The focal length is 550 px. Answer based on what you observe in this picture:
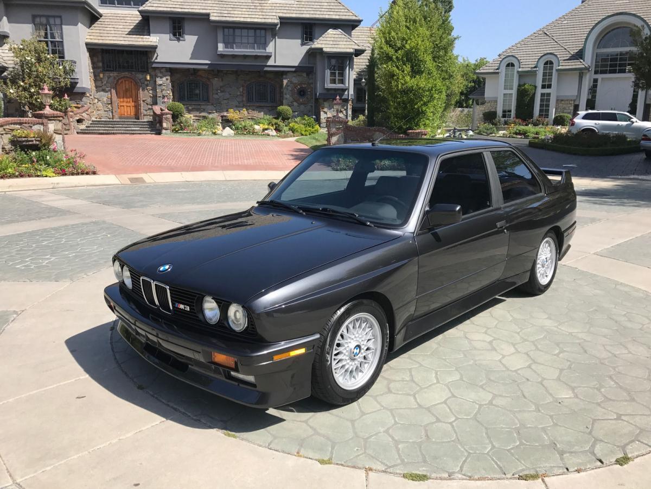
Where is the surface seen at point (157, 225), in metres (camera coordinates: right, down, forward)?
(-2.87, -0.32, 9.41)

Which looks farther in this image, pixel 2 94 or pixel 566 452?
pixel 2 94

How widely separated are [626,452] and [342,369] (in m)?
1.78

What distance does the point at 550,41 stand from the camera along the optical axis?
40.8 m

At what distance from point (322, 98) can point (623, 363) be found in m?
31.4

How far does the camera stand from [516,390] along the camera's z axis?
402 cm

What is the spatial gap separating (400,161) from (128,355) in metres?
2.75

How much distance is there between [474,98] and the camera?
43906 mm

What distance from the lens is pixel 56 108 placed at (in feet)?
94.9

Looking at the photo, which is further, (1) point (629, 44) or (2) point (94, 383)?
(1) point (629, 44)

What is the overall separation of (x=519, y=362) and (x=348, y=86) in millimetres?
31332

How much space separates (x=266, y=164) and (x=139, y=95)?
1646cm

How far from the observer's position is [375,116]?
1171 inches

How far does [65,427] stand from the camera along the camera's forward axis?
3500 mm

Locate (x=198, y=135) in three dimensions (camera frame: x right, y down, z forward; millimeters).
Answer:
(-6875, -5907, 29828)

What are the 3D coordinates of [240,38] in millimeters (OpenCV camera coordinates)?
(-5172, -12508, 33625)

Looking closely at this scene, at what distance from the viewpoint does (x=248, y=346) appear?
10.6 ft

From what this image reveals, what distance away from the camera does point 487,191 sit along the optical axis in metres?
5.02

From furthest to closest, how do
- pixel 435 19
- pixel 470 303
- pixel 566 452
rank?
pixel 435 19, pixel 470 303, pixel 566 452

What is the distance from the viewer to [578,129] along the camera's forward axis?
2734cm

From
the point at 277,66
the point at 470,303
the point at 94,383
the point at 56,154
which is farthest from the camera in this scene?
the point at 277,66

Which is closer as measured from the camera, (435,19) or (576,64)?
(435,19)

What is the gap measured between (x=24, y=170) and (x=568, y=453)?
53.8 feet
